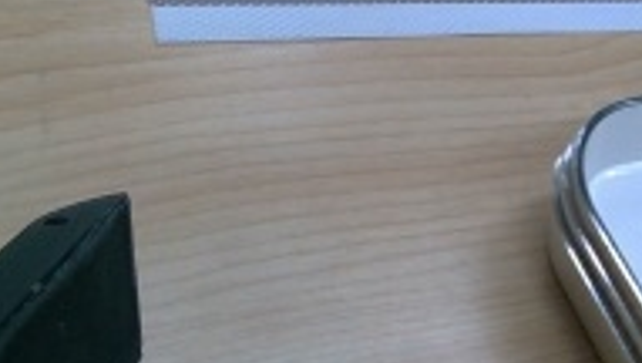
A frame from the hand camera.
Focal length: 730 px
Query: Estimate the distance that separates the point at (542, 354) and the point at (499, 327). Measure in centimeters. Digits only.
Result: 1.2
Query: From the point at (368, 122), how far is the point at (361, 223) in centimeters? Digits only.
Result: 3.3
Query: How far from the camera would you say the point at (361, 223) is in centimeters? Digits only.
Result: 17.7
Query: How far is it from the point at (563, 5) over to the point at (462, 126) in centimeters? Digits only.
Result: 7.5
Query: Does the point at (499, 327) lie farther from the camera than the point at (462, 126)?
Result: no
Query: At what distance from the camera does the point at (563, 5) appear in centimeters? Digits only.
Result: 24.5
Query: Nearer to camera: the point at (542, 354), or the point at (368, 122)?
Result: point at (542, 354)
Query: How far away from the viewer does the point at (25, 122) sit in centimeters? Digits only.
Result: 17.7
